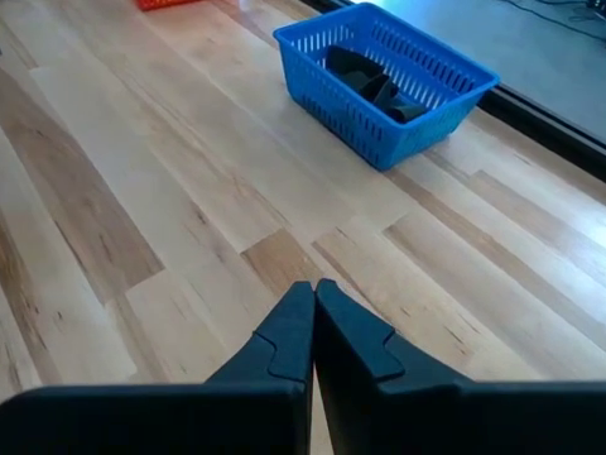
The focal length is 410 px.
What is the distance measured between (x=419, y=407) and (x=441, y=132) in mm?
322

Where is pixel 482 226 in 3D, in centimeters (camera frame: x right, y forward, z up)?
(12.9, 30.3, 0.0)

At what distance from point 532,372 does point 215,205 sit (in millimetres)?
224

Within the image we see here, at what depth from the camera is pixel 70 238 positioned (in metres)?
0.265

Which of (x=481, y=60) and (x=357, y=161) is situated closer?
(x=357, y=161)

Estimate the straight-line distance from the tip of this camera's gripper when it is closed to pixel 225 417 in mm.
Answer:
77

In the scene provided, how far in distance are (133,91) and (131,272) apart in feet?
0.649

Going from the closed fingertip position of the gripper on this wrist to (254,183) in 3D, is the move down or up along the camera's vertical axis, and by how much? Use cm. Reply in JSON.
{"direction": "up", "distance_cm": 5.2}

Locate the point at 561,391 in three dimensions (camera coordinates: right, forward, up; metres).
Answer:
(0.022, 0.036, -0.014)

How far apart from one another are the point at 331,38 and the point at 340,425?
0.369 m

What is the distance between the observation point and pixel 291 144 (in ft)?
1.117

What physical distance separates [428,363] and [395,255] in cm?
22.0

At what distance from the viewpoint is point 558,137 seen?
0.353m

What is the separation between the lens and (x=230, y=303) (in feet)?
0.811

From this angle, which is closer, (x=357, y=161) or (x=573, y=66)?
(x=357, y=161)

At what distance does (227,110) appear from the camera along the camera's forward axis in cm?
36.2

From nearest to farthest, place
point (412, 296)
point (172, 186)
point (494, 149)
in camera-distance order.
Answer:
point (412, 296)
point (172, 186)
point (494, 149)

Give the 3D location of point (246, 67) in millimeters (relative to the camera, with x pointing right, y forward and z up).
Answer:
(-56, 405, 159)

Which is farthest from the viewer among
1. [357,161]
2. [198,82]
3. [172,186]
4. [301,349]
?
[198,82]

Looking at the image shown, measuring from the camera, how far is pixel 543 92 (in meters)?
2.002

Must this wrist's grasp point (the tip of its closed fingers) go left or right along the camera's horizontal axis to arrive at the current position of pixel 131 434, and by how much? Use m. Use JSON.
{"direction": "left", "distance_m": 0.018}

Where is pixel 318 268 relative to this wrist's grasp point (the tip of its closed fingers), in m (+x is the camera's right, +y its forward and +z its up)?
(0.006, 0.160, -0.008)

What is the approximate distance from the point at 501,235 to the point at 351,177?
0.115 m

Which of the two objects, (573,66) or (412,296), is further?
(573,66)

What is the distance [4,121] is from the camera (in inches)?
13.00

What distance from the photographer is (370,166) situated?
0.333 m

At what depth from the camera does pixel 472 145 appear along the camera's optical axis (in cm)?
35.8
